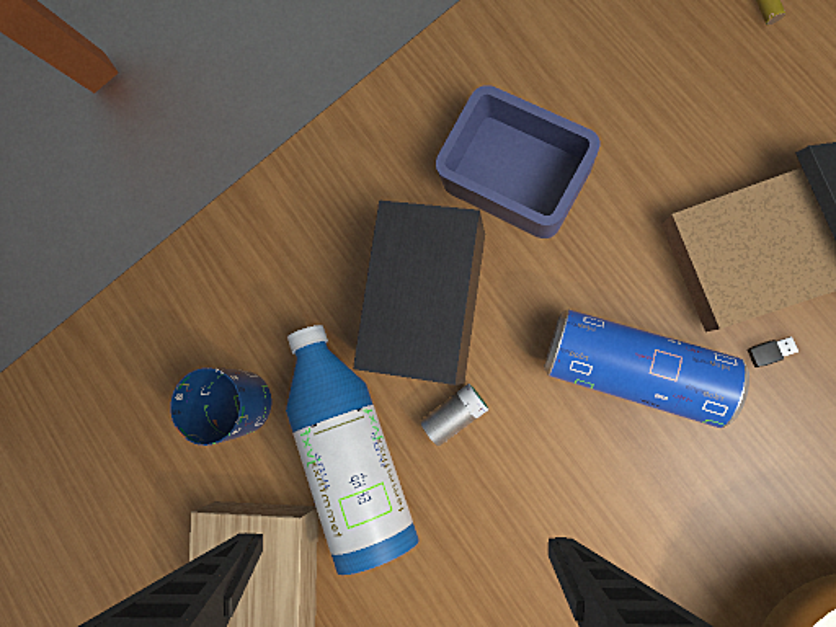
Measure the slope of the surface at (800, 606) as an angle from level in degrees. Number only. 81
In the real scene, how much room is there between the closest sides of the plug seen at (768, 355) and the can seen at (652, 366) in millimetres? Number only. 19
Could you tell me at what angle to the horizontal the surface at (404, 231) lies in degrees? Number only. 0
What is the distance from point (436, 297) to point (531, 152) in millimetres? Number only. 165
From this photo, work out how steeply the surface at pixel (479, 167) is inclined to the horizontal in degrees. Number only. 0
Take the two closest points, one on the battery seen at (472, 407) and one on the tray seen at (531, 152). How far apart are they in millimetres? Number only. 133
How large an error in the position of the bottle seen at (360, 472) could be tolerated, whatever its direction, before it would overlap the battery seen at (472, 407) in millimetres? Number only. 31
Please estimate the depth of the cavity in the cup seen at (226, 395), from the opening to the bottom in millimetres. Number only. 52
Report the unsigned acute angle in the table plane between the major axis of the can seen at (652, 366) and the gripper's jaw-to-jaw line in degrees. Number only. 16
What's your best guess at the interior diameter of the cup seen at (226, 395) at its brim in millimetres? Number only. 58
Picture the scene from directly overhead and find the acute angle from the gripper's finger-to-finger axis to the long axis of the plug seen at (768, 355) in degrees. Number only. 20
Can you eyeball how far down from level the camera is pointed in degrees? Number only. 79
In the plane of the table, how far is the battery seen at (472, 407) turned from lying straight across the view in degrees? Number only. 37
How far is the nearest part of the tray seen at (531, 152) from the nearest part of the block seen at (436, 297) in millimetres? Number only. 17
